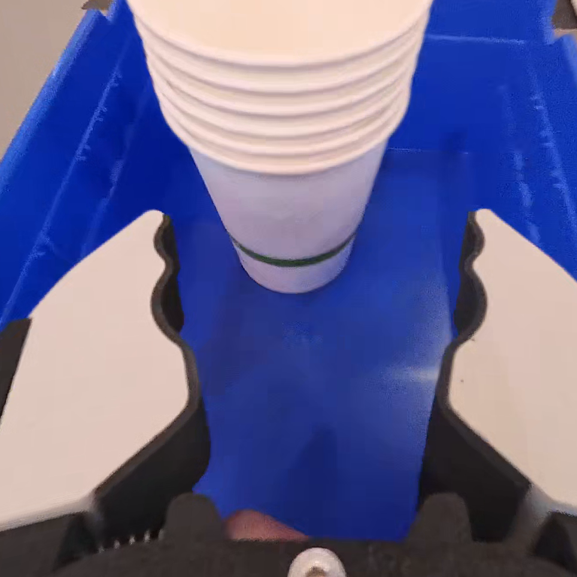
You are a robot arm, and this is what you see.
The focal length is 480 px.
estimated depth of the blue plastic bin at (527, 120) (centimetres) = 22
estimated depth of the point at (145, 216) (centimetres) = 12
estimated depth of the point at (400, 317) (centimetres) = 24
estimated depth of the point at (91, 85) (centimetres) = 21
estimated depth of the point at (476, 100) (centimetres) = 26
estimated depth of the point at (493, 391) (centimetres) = 7
